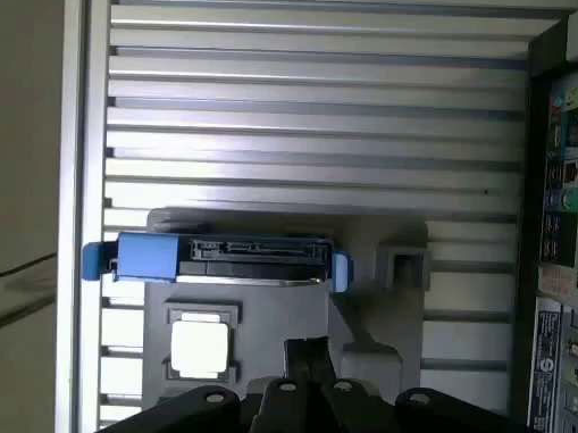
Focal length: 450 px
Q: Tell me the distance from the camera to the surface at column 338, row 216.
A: 35.2cm
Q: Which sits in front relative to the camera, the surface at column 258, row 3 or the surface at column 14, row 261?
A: the surface at column 258, row 3
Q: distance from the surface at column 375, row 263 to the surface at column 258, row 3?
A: 22.2cm
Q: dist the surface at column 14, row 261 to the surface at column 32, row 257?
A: 5.1cm
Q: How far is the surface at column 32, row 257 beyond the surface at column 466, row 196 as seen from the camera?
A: 76.0cm
